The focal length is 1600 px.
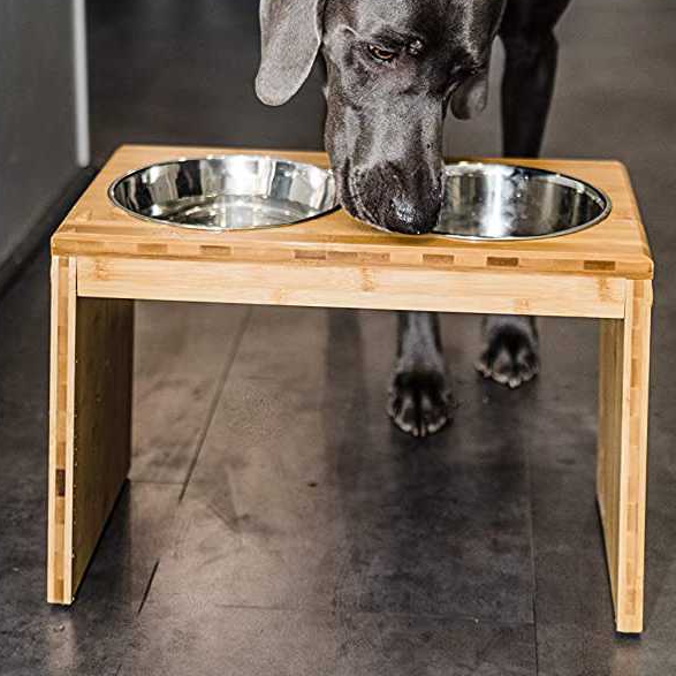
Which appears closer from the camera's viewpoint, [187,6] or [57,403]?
[57,403]

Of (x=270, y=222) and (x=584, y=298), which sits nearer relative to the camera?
(x=584, y=298)

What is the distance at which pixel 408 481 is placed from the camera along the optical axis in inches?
81.9

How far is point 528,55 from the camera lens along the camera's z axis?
2.36 metres

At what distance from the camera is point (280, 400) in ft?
7.65

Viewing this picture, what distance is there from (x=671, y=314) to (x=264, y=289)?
3.94 ft

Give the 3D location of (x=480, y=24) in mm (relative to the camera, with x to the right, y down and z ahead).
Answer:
(152, -333, 1698)

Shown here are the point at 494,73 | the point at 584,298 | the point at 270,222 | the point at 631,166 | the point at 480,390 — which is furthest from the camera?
the point at 494,73

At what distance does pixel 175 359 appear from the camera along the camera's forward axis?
2.47m

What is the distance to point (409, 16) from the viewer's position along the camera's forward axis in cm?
166

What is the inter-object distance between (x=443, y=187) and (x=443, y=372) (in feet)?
1.83

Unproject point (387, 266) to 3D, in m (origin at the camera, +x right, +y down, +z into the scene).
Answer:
(0.05, -0.07, 1.62)

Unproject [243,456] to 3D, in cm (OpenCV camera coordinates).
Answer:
(-13, 16, 214)

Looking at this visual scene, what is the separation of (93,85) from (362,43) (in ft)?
8.45

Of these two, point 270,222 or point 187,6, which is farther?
point 187,6

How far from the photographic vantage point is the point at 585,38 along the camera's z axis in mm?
4701

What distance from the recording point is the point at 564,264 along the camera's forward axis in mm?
1619

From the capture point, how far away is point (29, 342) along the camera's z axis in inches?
99.6

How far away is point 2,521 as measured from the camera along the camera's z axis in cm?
196

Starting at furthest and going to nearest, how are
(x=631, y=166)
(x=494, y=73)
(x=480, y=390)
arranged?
1. (x=494, y=73)
2. (x=631, y=166)
3. (x=480, y=390)

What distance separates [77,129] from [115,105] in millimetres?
777

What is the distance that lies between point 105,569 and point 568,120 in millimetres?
2298

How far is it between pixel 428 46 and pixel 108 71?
2748 mm
